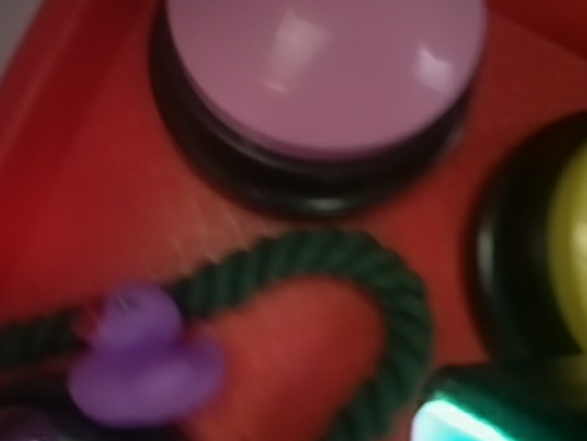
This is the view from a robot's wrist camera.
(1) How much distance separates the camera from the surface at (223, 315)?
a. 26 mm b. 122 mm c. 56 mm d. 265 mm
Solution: b
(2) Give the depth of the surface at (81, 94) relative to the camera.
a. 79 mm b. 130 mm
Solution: b
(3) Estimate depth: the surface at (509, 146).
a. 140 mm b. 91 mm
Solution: a
